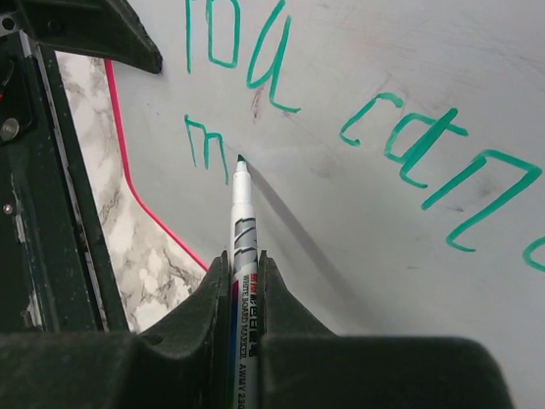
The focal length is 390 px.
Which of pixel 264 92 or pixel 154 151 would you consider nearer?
pixel 264 92

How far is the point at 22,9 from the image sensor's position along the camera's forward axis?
19.3 cm

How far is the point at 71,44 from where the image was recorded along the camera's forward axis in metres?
0.203

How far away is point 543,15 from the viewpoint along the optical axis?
0.261 ft

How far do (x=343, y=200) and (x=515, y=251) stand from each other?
6.1 centimetres

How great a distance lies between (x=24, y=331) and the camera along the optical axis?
0.393 m

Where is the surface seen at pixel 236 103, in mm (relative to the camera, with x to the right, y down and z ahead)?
(-15, -43, 166)

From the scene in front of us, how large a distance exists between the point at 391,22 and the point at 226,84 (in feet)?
0.258

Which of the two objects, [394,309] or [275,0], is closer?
[275,0]

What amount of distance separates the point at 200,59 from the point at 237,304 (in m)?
0.108

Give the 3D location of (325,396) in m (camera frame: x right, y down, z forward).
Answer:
(0.004, 0.016, 0.031)

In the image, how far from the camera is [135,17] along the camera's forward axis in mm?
177

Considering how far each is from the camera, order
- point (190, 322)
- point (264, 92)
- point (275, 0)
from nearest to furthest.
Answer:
point (190, 322) → point (275, 0) → point (264, 92)

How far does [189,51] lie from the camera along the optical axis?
6.60 inches

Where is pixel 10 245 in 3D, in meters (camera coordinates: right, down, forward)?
(-0.299, 0.047, 0.427)

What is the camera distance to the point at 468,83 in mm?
99

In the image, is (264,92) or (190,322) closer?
(190,322)

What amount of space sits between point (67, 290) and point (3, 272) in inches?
3.71

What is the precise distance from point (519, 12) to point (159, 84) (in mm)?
163

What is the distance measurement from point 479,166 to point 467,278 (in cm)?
4.5

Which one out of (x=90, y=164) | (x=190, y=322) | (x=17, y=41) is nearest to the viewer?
(x=190, y=322)

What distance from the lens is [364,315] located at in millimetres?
189

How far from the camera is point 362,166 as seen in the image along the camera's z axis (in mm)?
139
